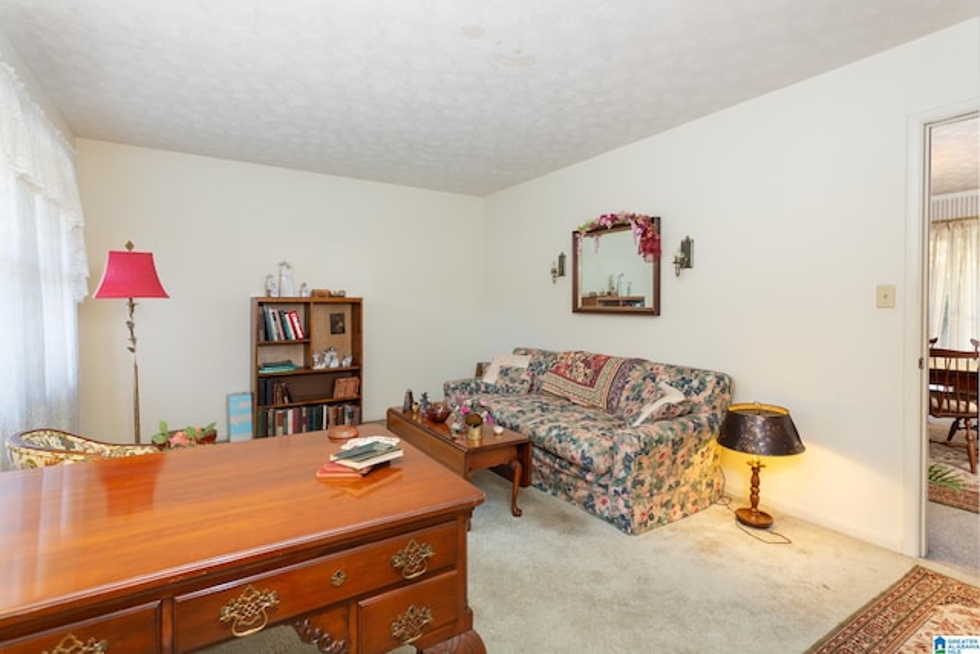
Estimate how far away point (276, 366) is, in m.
4.258
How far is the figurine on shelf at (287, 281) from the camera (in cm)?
437.5
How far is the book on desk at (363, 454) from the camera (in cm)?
142.0
